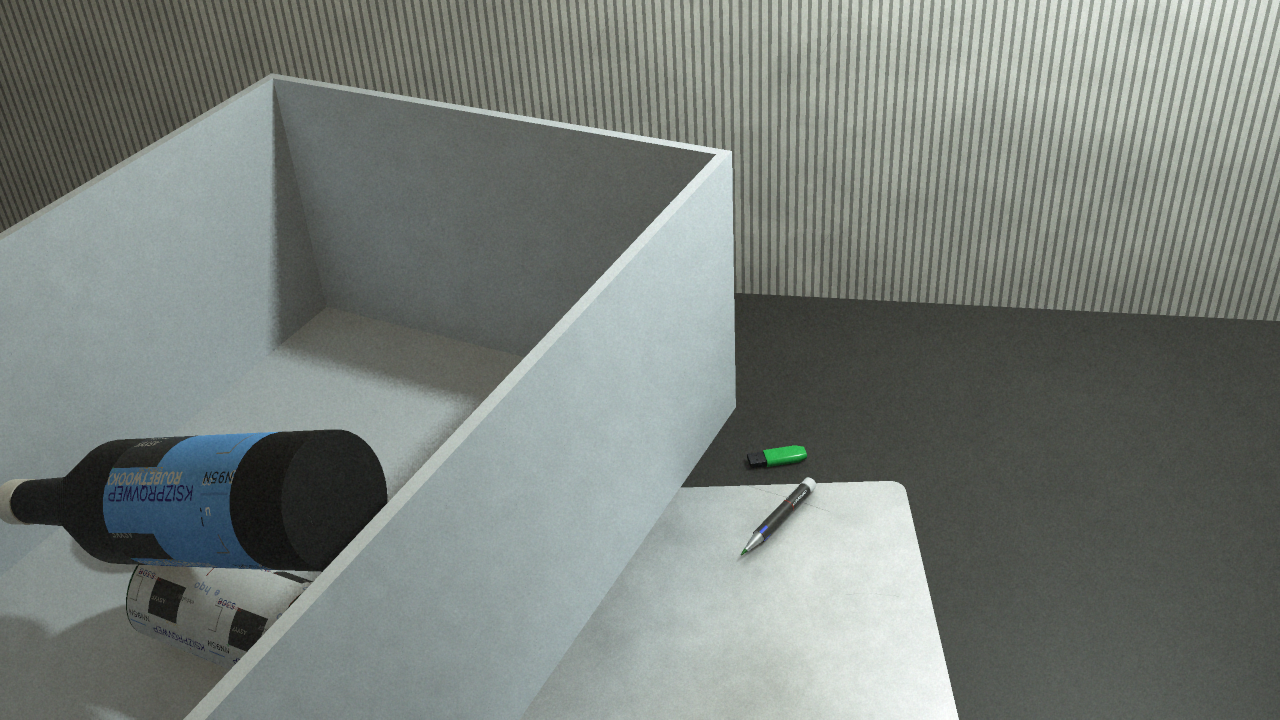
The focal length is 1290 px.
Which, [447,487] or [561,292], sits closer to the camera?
[447,487]

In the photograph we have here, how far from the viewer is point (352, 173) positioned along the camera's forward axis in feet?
3.427

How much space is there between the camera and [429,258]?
1.058 metres

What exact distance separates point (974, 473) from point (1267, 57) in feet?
1.382

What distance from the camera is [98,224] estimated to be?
0.901 metres

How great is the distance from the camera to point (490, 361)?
1.070 metres

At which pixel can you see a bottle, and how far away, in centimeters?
(212, 499), 68.9 centimeters

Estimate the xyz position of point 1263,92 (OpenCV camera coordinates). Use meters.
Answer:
(0.501, -0.215, 1.039)

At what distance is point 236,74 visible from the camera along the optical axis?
120.1cm

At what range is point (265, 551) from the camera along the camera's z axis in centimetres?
67.9

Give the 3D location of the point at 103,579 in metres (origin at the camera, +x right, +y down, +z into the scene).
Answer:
(-0.367, 0.150, 0.884)

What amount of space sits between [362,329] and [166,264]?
19.5cm

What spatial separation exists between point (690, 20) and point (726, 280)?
28.4cm

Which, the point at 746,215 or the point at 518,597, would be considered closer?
the point at 518,597

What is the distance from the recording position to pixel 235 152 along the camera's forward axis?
3.303 feet

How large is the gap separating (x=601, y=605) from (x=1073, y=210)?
0.574 metres

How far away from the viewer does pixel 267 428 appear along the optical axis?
1012 millimetres

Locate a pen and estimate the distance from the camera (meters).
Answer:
[780,514], 0.890 meters

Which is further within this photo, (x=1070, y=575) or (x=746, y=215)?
(x=746, y=215)
